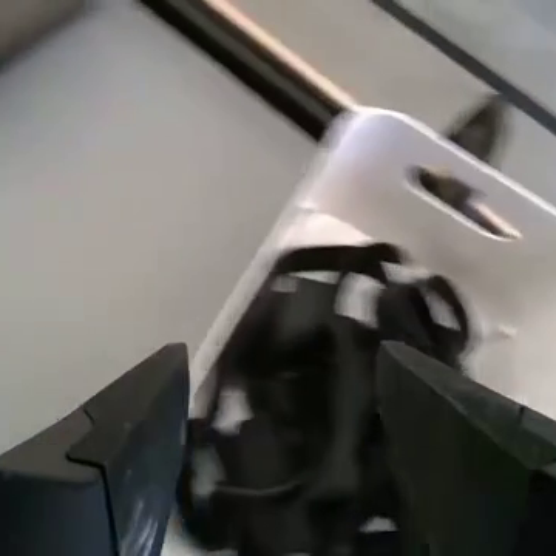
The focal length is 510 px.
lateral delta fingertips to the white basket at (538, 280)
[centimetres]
13.1 centimetres to the right

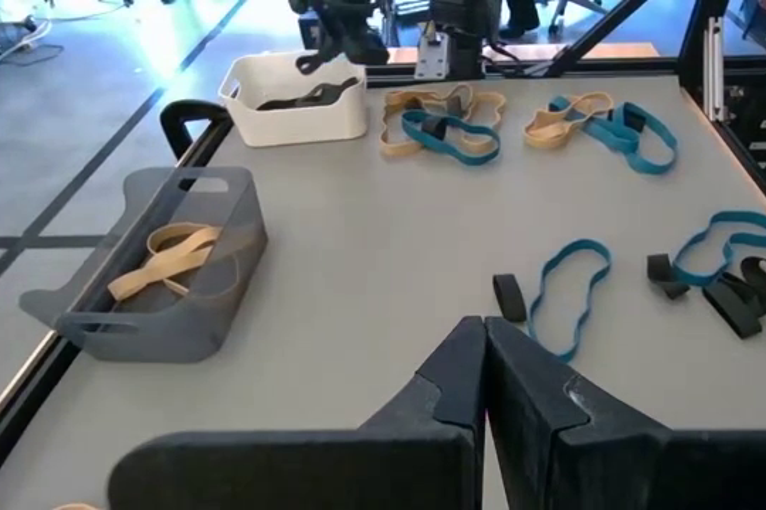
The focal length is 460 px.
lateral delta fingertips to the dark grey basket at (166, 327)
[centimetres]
23.0 centimetres to the left

